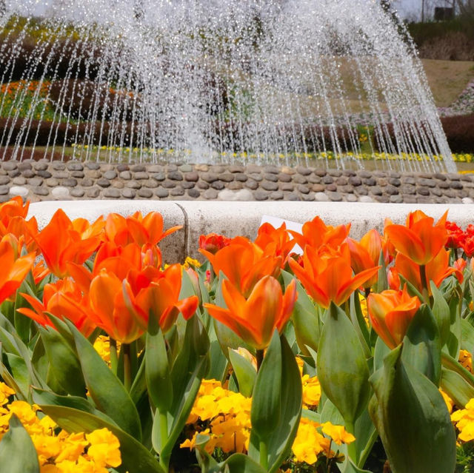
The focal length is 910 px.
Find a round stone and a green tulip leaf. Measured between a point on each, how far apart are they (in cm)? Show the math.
Round stone: pixel (235, 195), depth: about 489.4 cm
Green tulip leaf: pixel (342, 366), depth: about 90.5 cm
Gap in the image plane: about 37.2 cm
Depth gap = 489.4 - 90.5 = 398.9 cm
Total distance = sqrt(gap in the image plane^2 + depth gap^2) = sqrt(37.2^2 + 398.9^2) = 400.6 cm
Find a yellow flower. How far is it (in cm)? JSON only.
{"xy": [309, 442], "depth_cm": 89.5}
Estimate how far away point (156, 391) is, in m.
0.901
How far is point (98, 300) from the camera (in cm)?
90.7
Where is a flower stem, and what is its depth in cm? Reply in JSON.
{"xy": [127, 366], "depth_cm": 97.8}
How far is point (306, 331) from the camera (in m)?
1.141
